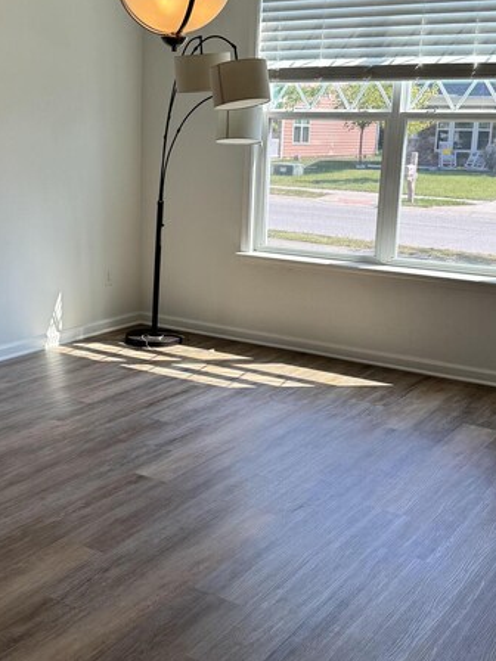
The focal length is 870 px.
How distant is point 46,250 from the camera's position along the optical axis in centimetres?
537

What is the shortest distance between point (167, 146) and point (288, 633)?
4.09 m

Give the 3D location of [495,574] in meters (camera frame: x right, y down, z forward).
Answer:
(0.81, 0.80, 2.89)

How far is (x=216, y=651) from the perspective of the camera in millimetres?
2362

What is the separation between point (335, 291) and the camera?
5422mm

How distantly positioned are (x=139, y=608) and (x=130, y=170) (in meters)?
3.97

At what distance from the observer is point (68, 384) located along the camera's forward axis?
4.70 metres

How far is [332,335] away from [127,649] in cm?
337

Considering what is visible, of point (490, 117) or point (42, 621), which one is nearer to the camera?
point (42, 621)

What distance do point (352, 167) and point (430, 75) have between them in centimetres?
70

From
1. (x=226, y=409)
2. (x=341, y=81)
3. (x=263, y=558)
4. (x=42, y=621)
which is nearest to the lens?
(x=42, y=621)

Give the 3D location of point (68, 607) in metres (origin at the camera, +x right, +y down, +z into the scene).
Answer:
(-0.53, 0.82, 2.54)

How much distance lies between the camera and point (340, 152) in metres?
5.28

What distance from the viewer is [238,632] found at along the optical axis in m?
2.46

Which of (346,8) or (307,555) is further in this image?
(346,8)

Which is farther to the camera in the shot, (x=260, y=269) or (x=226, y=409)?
(x=260, y=269)

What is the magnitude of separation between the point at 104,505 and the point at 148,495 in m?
0.19

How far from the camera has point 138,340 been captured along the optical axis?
18.5 ft

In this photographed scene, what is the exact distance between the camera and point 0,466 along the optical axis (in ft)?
11.7

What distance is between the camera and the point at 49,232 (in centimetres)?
537

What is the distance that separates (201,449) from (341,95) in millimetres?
2501

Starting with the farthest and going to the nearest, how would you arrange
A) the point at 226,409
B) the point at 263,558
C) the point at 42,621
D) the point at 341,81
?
the point at 341,81, the point at 226,409, the point at 263,558, the point at 42,621

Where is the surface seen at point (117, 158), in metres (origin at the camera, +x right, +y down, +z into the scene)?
(-0.89, -1.17, 5.84)
